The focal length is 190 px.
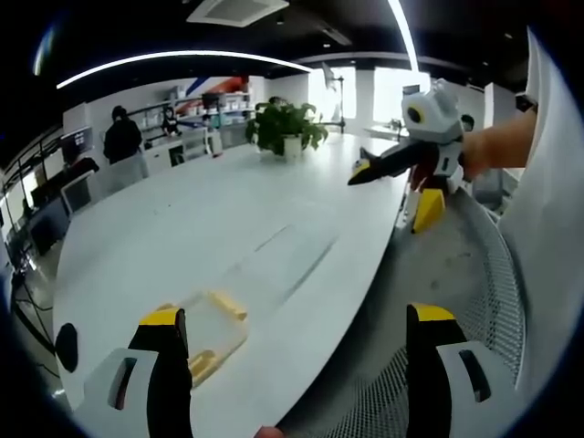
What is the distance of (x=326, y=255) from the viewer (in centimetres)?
33.5

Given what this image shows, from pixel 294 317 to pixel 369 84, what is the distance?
5987mm

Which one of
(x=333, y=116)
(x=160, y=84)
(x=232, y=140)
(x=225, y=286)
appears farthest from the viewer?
(x=160, y=84)

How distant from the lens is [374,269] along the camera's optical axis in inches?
11.79

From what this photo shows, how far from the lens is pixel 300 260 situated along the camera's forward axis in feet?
1.07

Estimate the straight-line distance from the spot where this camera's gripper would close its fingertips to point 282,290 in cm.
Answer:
15.7

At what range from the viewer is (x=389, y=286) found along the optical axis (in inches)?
10.44

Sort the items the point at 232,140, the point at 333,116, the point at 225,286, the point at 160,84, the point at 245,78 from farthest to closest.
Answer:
1. the point at 245,78
2. the point at 160,84
3. the point at 232,140
4. the point at 333,116
5. the point at 225,286

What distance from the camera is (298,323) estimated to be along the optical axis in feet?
0.74

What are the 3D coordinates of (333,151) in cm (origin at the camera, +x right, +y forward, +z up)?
(21.1, 105.0, 38.8)

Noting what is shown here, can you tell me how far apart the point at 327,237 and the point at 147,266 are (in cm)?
37.3

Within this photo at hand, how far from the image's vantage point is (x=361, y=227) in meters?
0.41

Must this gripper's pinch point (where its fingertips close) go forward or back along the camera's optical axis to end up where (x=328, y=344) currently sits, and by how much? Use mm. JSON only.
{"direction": "forward", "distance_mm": 72}

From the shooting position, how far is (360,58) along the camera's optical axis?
3861mm

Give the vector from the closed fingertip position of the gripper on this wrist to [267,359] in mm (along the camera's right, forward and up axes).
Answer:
(-31, 55, -112)

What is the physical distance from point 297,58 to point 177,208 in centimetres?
599.2

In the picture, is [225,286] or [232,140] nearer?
[225,286]

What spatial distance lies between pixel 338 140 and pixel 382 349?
58.47 inches

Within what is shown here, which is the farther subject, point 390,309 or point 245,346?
point 390,309

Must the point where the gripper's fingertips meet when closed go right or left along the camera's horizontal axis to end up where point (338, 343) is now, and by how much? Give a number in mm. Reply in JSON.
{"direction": "right", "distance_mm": 53}

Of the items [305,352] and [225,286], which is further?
[225,286]

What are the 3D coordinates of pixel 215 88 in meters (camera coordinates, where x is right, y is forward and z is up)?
(-2.399, 4.401, 3.901)

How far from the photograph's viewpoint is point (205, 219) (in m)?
0.45

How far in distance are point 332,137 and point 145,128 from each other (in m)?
4.58

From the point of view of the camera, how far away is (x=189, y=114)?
4.07 metres

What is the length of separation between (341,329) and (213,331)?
0.547 ft

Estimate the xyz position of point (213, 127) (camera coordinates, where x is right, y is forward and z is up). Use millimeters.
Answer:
(-1721, 3442, 1921)
